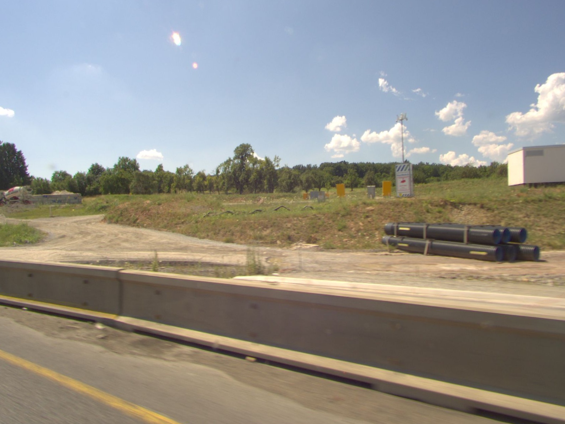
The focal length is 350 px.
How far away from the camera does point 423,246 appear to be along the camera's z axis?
18287 mm

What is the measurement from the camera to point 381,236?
21954 millimetres

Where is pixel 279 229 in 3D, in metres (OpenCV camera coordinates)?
(-0.23, 1.15, 24.18)

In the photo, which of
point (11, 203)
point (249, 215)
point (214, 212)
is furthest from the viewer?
point (11, 203)

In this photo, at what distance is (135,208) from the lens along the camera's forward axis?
32.6 metres

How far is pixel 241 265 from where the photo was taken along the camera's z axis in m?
13.9

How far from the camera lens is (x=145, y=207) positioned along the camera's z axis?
3248 centimetres

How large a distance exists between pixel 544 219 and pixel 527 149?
864 cm

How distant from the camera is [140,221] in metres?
29.7

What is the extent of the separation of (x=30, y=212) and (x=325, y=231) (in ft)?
155

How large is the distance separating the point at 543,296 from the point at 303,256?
36.6 ft

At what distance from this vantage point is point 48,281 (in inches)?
224

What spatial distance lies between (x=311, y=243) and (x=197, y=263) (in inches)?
402

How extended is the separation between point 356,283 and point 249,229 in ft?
54.9

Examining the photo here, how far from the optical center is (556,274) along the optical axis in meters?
11.8

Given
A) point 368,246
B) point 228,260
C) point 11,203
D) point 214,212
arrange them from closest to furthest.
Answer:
point 228,260
point 368,246
point 214,212
point 11,203

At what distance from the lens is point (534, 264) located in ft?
48.7

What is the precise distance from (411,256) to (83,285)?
50.9 ft

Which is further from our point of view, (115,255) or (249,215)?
(249,215)

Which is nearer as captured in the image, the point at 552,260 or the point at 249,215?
the point at 552,260

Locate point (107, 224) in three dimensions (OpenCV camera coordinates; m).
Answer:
(-16.26, 1.10, 31.80)

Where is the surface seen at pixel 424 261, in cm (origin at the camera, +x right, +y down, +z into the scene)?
(626, 212, 1572)
